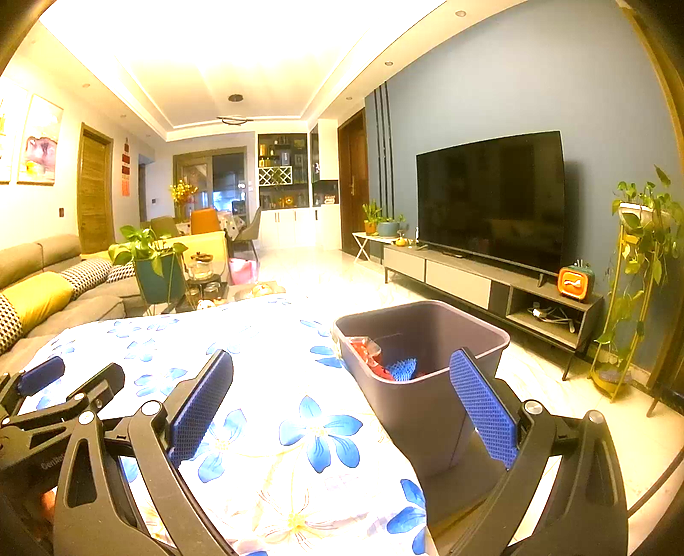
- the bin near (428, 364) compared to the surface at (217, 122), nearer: bin near (428, 364)
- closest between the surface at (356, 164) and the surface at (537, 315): surface at (537, 315)
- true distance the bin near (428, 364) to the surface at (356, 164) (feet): 12.9
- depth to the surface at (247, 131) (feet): 13.9
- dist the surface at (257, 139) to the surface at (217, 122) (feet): 3.0
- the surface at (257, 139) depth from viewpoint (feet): 14.6
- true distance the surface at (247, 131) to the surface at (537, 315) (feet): 17.1
